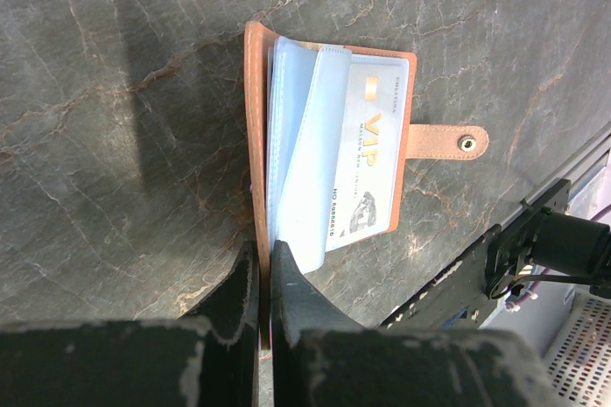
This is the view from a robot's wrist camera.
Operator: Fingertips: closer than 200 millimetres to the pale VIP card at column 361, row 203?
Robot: Yes
